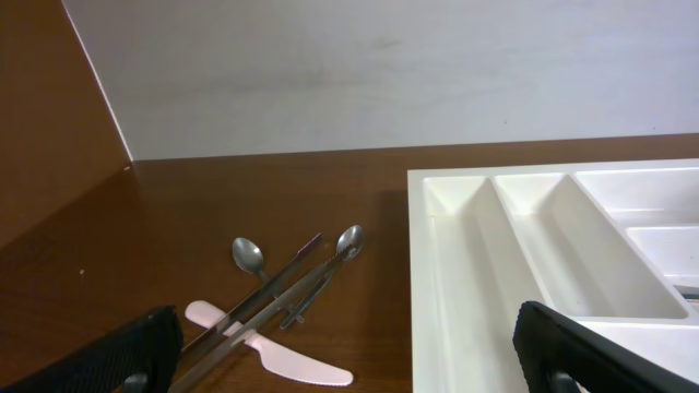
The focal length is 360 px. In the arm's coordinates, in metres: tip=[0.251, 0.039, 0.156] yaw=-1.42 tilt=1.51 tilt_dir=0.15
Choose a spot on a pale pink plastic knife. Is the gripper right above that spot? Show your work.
Pale pink plastic knife: pixel (277, 355)
Going straight down, the gripper lands: below the image
Error right in the image: about -0.074 m
Error up in the image: about 0.113 m
Image right, in the arm's axes = (cos(yaw), sin(yaw)) = (cos(-1.42), sin(-1.42)) = (0.150, -0.989)
Image up, in the arm's axes = (-sin(yaw), cos(yaw)) = (0.989, 0.150)
Move = error right * image right + error up * image up = -0.074 * (0.150, -0.989) + 0.113 * (0.989, 0.150) = (0.101, 0.090) m
New position = tip + move = (0.251, 0.039) + (0.101, 0.090) = (0.352, 0.129) m
Length of the move = sqrt(0.101^2 + 0.090^2) = 0.135 m
Lined up (within 0.02 m)? 0.135 >= 0.02, so no
